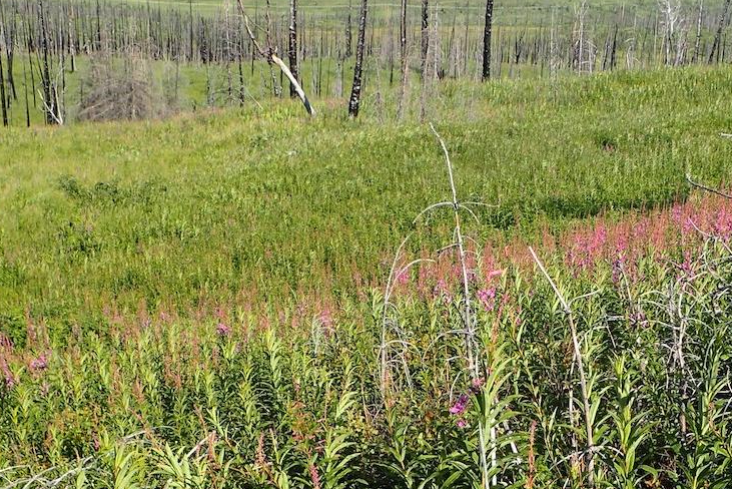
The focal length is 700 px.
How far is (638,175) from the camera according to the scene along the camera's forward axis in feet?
37.4

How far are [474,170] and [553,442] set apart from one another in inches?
424

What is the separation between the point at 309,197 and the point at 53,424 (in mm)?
8704

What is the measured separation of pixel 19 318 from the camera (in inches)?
358

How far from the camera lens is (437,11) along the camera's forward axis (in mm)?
52379

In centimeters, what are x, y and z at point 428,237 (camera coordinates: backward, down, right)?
(-1025, -10, 91)

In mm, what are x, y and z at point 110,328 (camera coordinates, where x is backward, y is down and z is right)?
(-8016, 952, -2924)

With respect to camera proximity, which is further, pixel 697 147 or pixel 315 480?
pixel 697 147

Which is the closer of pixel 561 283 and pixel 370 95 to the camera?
pixel 561 283

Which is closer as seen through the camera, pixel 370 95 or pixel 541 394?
pixel 541 394

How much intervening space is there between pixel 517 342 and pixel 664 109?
48.0 ft

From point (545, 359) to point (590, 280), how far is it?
147cm

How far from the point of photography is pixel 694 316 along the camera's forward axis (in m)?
3.47

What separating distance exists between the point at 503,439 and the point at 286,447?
104cm

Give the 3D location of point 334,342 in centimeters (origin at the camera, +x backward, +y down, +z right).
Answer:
(-508, 70, -23)

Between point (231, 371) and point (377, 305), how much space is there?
1.48 metres

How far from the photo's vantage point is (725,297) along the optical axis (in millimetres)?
3727

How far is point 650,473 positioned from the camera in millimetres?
2501

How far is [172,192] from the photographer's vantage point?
13.7 meters

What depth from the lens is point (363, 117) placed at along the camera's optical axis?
2050 cm

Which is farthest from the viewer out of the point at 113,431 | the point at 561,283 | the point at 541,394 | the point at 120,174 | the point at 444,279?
the point at 120,174

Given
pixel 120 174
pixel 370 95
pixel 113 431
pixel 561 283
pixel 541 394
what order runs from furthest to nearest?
pixel 370 95
pixel 120 174
pixel 561 283
pixel 113 431
pixel 541 394

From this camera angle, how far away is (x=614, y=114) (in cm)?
1611
